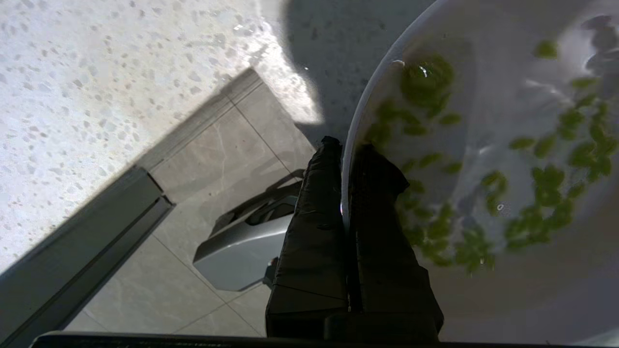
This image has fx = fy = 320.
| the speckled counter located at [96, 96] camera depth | 132 millimetres |
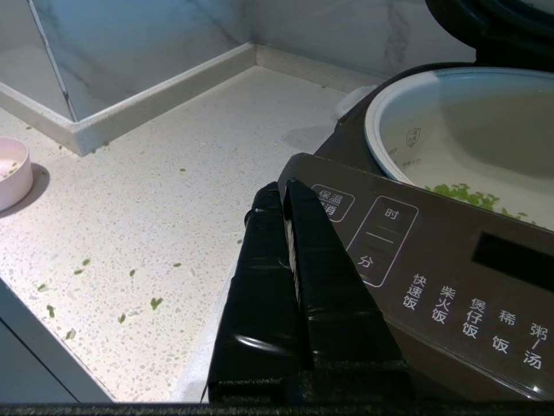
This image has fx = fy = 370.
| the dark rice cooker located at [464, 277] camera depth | 152 millimetres |
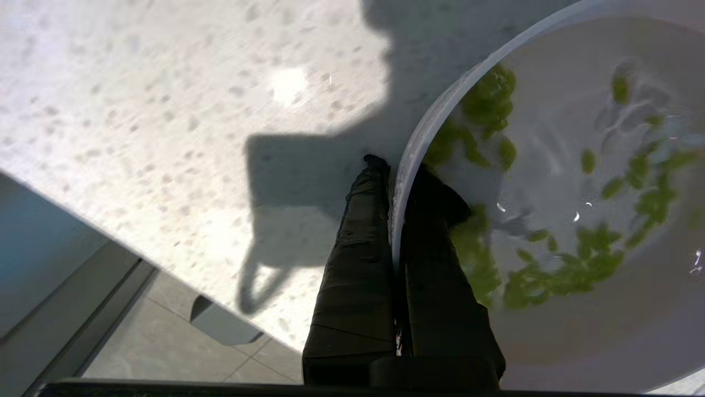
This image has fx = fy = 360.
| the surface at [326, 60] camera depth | 114 millimetres |
